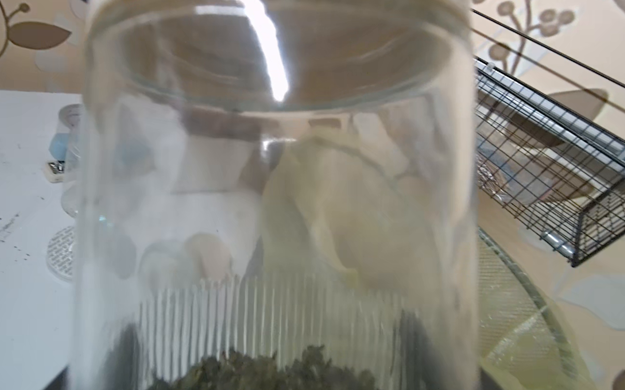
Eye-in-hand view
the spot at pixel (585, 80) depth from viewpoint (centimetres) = 44.2
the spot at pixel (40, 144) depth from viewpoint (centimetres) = 50.5
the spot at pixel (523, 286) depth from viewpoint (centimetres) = 34.9
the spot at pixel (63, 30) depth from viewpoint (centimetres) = 60.7
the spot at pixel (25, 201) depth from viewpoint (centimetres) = 42.1
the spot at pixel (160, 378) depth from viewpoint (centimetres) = 6.8
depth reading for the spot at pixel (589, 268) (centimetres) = 47.4
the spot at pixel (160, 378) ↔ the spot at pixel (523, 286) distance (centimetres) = 36.1
